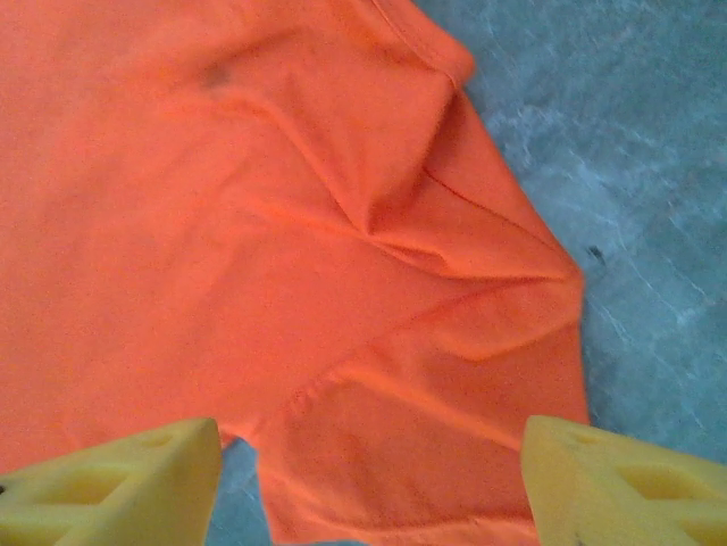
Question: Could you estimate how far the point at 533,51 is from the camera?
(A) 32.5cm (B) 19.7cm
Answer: B

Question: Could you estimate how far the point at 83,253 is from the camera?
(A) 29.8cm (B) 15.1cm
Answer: A

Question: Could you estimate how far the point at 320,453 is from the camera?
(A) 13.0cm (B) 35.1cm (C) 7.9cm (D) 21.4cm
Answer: D

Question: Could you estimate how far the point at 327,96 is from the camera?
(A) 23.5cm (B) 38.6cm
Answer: A

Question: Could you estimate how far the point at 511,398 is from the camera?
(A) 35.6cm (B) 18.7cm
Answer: B

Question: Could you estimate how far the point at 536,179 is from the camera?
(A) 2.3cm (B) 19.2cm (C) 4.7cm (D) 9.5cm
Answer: B

